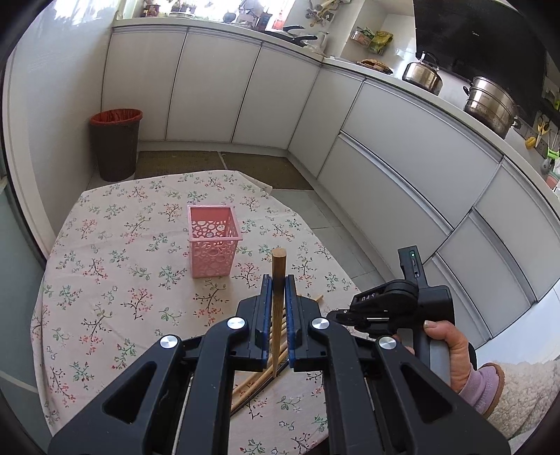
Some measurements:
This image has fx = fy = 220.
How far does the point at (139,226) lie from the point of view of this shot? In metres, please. It's 0.366 m away.
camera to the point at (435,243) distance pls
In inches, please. It's 25.1 in away.
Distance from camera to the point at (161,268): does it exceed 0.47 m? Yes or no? no
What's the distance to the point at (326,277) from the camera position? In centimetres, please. It's roughly 44.0 cm from the lens.
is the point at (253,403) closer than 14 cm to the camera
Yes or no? no
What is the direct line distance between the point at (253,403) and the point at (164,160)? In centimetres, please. About 114.9 cm apart.
